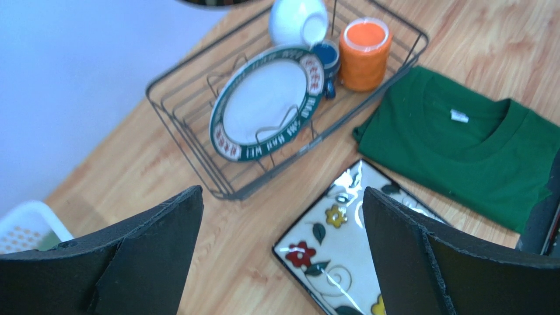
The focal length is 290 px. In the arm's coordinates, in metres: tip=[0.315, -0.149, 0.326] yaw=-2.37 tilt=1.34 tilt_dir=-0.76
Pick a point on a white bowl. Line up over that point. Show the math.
White bowl: at (298, 21)
Where the gripper would land: (317, 265)
Error right in the image ≈ -0.007 m
Error up in the image ≈ 0.387 m
Image right, in the arm's axes = (cos(yaw), sin(yaw)) = (cos(-2.37), sin(-2.37)) = (-0.717, -0.697)
Image up, in the arm's axes = (-sin(yaw), cos(yaw)) = (0.697, -0.717)
Move = error right · image right + error up · image up = -0.007 · (-0.717, -0.697) + 0.387 · (0.697, -0.717) = (0.275, -0.273) m
New position = tip + move = (0.315, -0.149) + (0.275, -0.273) = (0.590, -0.422) m
Length of the move = √(0.275² + (-0.273)²) = 0.387 m
Lined up already (within 0.02 m)? 0.387 ≥ 0.02, so no
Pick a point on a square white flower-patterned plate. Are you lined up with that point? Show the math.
Square white flower-patterned plate: at (321, 250)
Where the gripper would land: (317, 265)
Error right in the image ≈ 0.007 m
Error up in the image ≈ 0.021 m
Image right, in the arm's axes = (cos(yaw), sin(yaw)) = (cos(-2.37), sin(-2.37)) = (-0.717, -0.697)
Image up, in the arm's axes = (-sin(yaw), cos(yaw)) = (0.697, -0.717)
Move = error right · image right + error up · image up = 0.007 · (-0.717, -0.697) + 0.021 · (0.697, -0.717) = (0.010, -0.020) m
New position = tip + move = (0.315, -0.149) + (0.010, -0.020) = (0.325, -0.169) m
Length of the move = √(0.010² + (-0.020)²) = 0.022 m
Lined up (within 0.02 m)? 0.022 ≥ 0.02, so no
